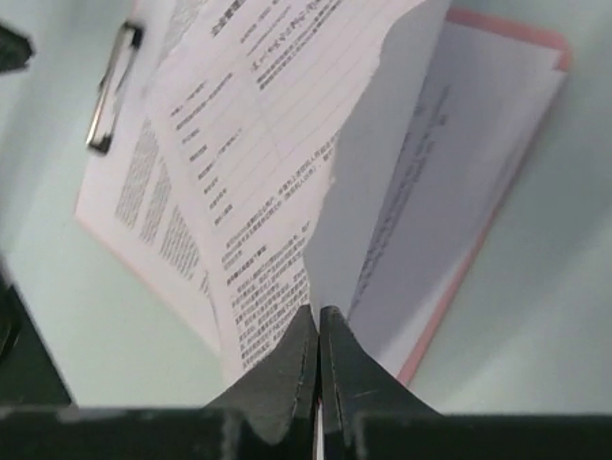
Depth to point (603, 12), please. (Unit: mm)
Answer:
200 mm
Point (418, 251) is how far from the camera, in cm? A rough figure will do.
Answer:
24 cm
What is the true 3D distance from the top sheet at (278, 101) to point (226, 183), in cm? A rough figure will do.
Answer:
6 cm
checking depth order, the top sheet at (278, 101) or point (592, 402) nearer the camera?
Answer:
point (592, 402)
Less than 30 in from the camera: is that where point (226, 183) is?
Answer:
yes
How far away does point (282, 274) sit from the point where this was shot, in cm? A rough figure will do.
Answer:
30 cm
